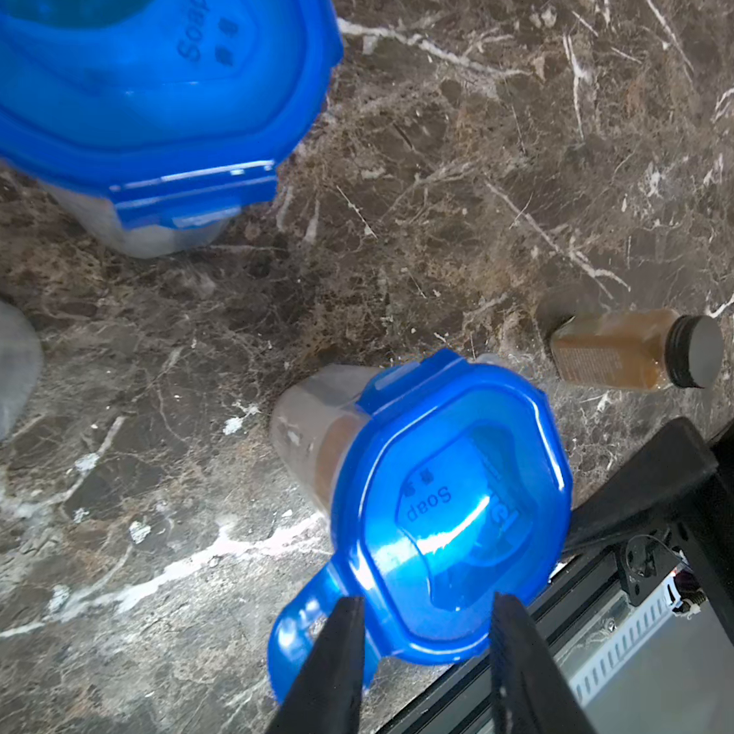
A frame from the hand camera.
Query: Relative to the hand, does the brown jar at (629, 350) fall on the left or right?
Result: Confirmed: right.
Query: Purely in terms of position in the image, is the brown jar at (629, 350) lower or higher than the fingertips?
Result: The brown jar at (629, 350) is higher in the image.
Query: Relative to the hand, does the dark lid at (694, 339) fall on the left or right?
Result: Confirmed: right.
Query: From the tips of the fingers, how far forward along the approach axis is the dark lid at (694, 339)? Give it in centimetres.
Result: Approx. 17.8 centimetres.
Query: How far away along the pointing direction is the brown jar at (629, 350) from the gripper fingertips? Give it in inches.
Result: 7.9 inches.
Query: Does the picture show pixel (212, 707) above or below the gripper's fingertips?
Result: Pixel (212, 707) appears below the gripper's fingertips in the picture.
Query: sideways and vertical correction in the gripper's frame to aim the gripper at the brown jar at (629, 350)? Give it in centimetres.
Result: Shift 13.4 centimetres to the right and 2.9 centimetres down.
